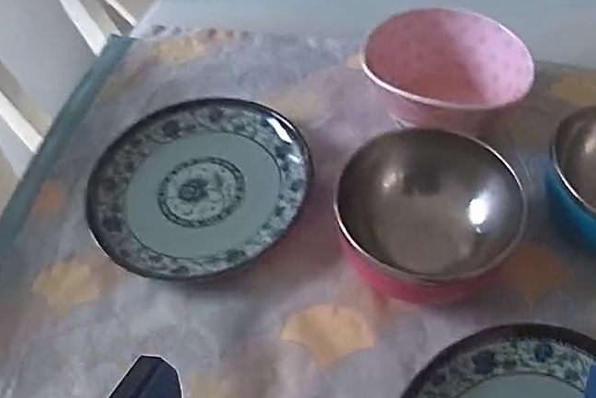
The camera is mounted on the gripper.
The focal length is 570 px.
Q1. Is the red bowl located at (431,215) too wide to grasp if the fingers open to 210 mm?
A) Yes
B) No
A1. B

Q2. When the red bowl located at (431,215) is moved to the pink dotted bowl located at (446,77), is the motion up or down in the image?
A) up
B) down
A2. A

Q3. Camera stays still; the red bowl located at (431,215) moves. Right or left to be horizontally centred?
A) right
B) left
A3. B

